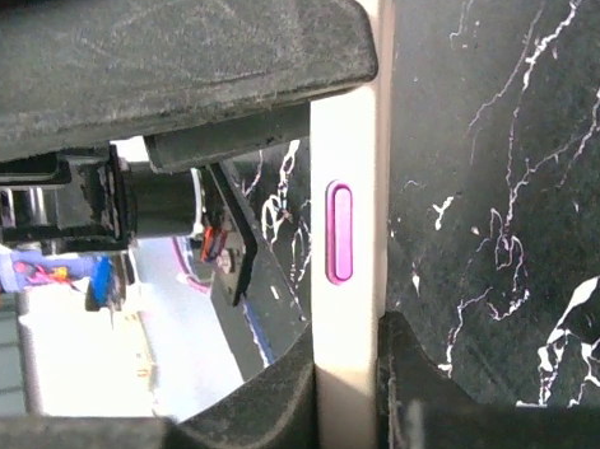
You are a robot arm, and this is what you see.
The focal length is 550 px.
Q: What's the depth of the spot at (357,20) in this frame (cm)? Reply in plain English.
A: The depth of the spot at (357,20) is 9.2 cm.
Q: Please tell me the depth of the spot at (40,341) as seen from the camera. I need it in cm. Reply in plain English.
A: The distance from the camera to the spot at (40,341) is 228.8 cm.
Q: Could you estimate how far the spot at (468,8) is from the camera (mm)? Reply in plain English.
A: The spot at (468,8) has a depth from the camera of 190 mm.
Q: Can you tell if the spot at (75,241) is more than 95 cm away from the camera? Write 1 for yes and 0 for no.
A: 0
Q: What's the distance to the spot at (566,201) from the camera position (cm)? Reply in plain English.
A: Seen from the camera, the spot at (566,201) lies at a depth of 15.6 cm.
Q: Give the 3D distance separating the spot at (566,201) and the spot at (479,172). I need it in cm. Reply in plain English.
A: From the spot at (566,201) to the spot at (479,172) it is 3.8 cm.
